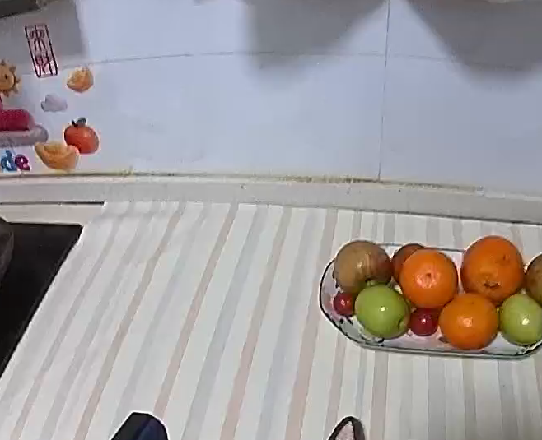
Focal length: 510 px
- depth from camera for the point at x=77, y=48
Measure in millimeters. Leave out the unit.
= 629
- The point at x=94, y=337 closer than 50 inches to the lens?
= Yep
